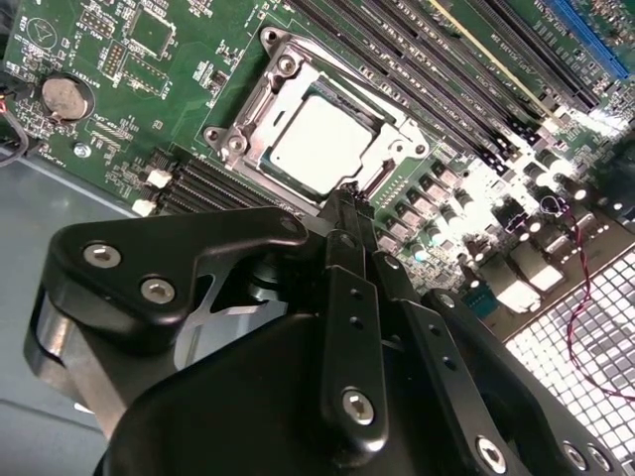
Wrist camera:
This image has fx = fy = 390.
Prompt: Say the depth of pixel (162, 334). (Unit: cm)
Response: 6.9 centimeters.

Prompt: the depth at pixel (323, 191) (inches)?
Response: 8.4 inches.

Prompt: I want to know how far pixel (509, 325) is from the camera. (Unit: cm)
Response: 24.7 centimeters.

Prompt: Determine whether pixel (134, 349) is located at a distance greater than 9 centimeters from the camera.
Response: No.

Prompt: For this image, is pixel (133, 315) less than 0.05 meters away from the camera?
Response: No.

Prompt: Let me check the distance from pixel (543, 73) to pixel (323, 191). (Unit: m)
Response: 0.123 meters.

